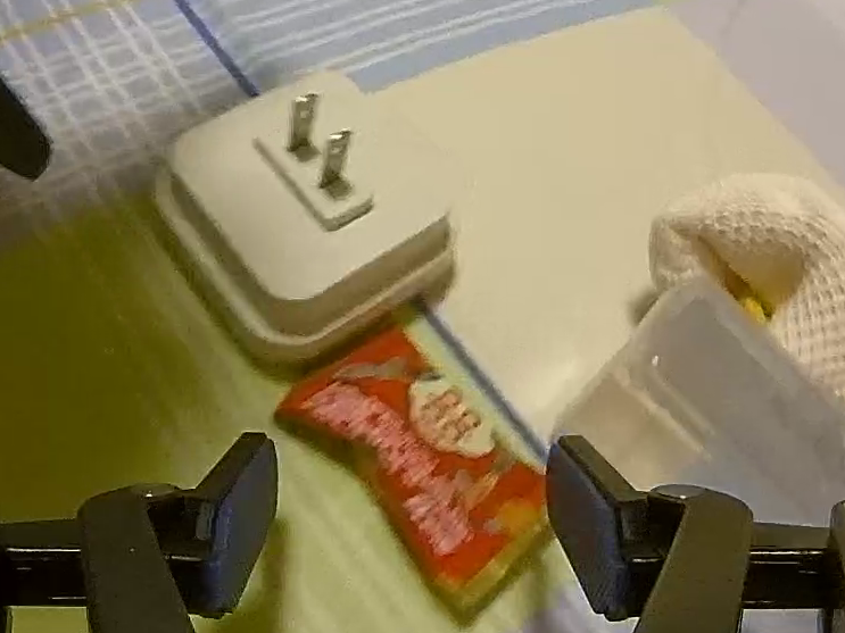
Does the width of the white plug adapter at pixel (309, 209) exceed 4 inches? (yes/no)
No.
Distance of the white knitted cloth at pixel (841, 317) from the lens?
7.1 inches.
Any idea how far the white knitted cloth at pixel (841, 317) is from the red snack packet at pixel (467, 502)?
3.8 inches.
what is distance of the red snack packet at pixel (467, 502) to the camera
6.7 inches.
